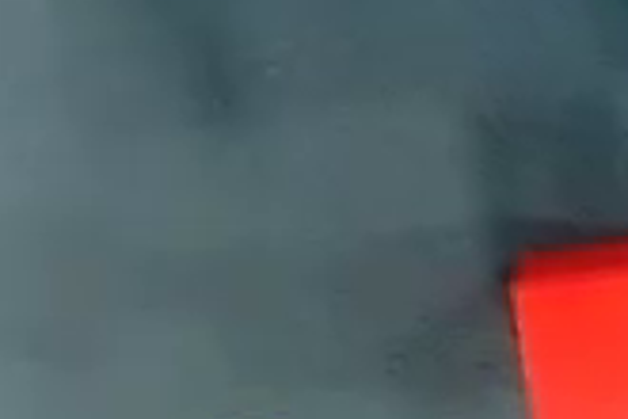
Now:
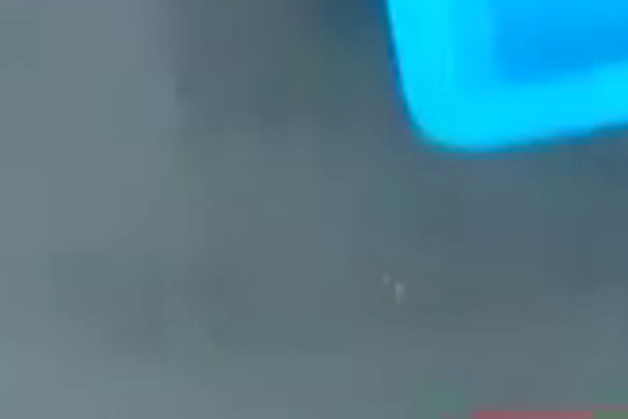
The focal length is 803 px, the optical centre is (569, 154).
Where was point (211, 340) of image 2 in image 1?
[67, 152]
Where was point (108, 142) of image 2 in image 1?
out of view
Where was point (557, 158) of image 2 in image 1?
out of view
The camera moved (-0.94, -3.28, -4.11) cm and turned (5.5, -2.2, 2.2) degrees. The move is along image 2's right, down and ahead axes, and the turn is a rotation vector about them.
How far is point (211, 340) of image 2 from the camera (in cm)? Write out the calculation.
In image 1: (67, 152)
Lens distortion: too large to triangulate
Estimated depth ≈ 20.5 cm
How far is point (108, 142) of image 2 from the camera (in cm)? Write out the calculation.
In image 1: out of view, so can't triangulate
Estimated depth ≈ 20.9 cm
